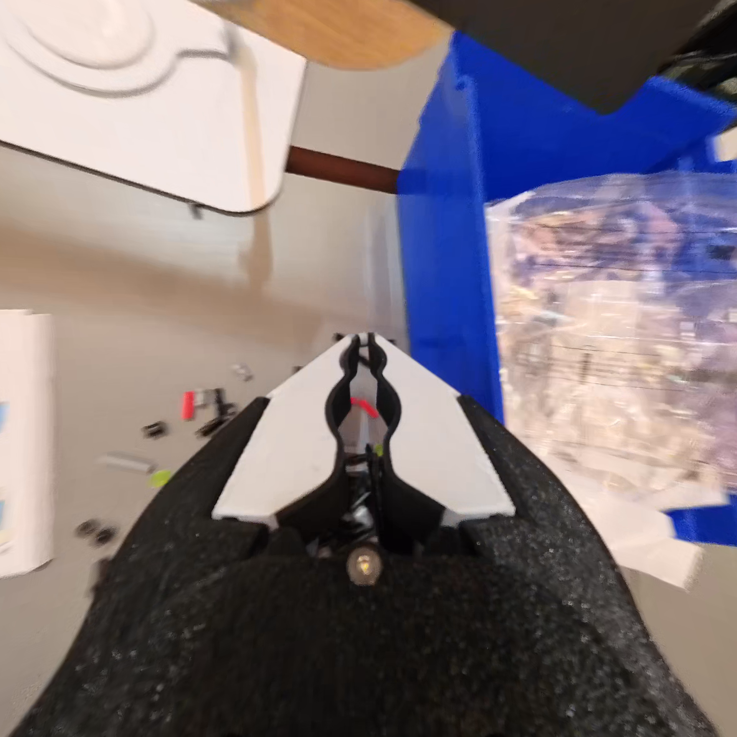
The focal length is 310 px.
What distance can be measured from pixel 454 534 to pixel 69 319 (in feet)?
0.703

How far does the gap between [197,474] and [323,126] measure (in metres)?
0.248

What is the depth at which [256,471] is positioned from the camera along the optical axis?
72 millimetres

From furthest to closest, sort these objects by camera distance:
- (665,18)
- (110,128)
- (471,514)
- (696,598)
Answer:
(696,598) → (110,128) → (665,18) → (471,514)

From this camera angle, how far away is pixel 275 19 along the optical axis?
0.282 ft

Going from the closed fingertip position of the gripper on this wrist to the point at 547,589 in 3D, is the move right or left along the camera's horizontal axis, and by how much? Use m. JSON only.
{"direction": "right", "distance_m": 0.029}

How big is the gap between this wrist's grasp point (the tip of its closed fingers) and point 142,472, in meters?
0.145

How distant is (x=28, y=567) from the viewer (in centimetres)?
15.0

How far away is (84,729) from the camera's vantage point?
3.7 cm

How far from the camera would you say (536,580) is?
5.3 centimetres

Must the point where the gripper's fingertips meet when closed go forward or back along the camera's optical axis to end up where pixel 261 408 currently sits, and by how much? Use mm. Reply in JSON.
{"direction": "back", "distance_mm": 62}

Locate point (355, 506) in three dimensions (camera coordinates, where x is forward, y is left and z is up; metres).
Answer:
(0.199, 0.009, -0.089)

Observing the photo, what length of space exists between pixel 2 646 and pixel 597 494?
30.2cm

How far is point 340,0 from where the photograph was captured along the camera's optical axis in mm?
83

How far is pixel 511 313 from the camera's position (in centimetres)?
16.8

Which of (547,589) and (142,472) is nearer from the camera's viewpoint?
(547,589)

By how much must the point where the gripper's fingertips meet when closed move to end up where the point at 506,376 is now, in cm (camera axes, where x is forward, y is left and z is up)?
(2.4, -8.0, -2.0)

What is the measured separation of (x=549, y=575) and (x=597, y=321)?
0.152 metres

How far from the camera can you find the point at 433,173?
6.77 inches

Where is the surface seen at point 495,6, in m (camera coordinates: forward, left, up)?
(0.083, -0.034, 0.097)

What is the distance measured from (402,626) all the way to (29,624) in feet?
0.718

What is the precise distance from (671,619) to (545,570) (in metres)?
0.385

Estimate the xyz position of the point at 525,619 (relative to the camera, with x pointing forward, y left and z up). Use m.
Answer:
(0.045, -0.023, -0.037)

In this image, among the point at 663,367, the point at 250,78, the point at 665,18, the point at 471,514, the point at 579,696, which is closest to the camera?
the point at 579,696

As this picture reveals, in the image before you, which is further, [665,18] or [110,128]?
[110,128]

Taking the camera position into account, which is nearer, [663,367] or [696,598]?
[663,367]

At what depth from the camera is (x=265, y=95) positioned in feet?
0.674
